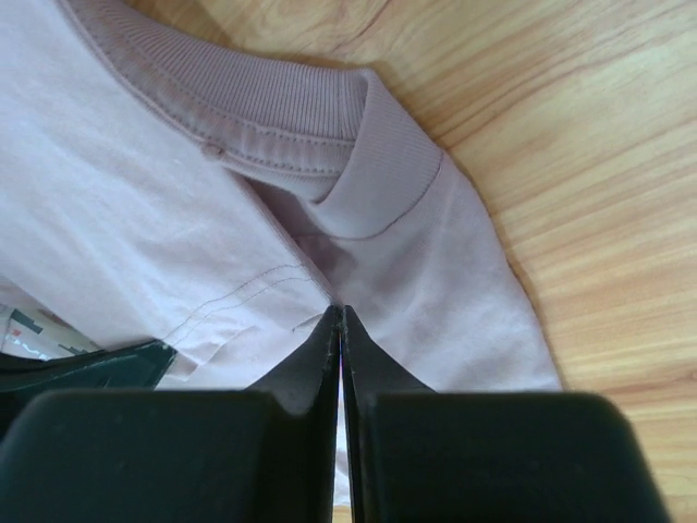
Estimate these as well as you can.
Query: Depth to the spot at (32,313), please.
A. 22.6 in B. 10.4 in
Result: B
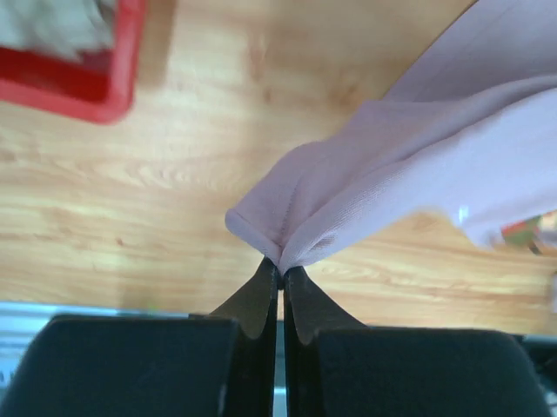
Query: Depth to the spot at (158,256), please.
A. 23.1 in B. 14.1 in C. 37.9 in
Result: B
